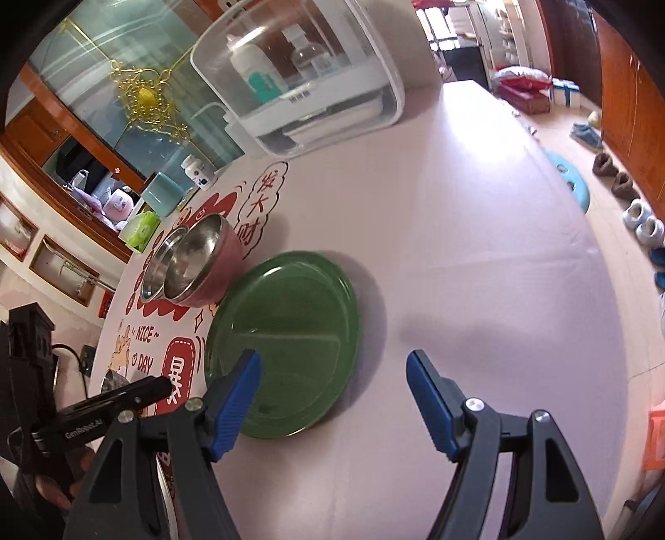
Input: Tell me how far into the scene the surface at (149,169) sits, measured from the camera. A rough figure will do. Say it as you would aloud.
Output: six hundred forty-seven millimetres
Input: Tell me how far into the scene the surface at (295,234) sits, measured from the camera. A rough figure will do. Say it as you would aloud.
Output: two hundred ninety-five millimetres
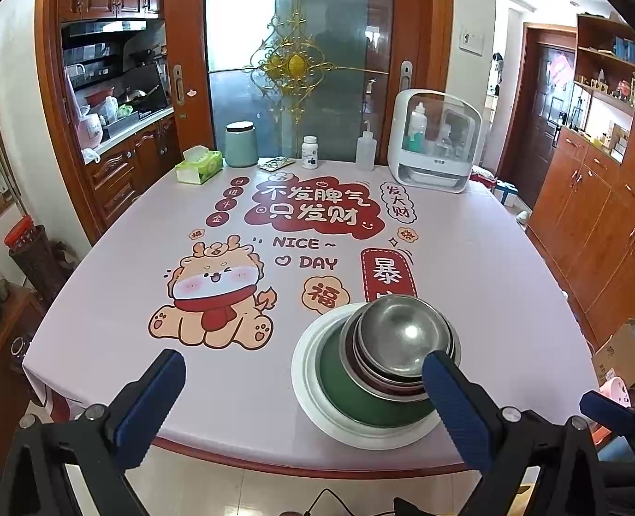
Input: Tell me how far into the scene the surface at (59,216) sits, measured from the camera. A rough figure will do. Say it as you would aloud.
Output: one thousand eighty-one millimetres
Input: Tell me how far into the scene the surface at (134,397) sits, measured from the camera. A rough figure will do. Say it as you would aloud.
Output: sixty-seven millimetres
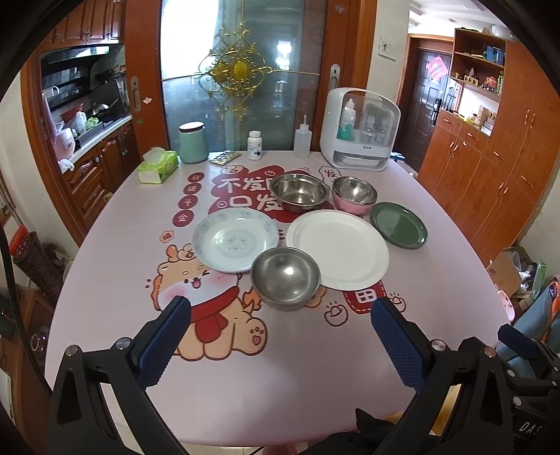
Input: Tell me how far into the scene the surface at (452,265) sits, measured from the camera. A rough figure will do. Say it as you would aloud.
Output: four hundred thirty-six millimetres
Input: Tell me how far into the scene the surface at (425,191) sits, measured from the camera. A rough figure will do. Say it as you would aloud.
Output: six hundred ninety-six millimetres
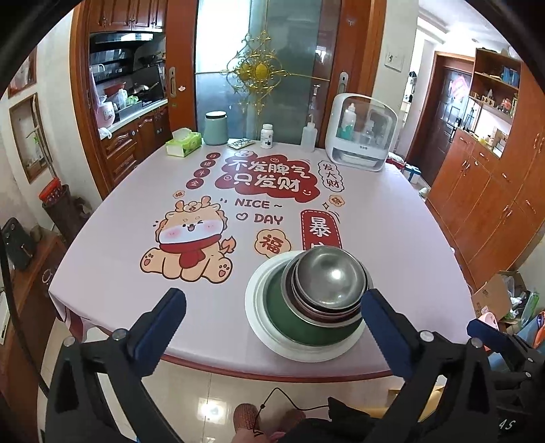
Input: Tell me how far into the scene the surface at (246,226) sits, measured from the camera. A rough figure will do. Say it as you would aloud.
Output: five hundred three millimetres
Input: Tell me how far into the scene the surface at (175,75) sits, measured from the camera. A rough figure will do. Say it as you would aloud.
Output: six hundred ninety-three millimetres
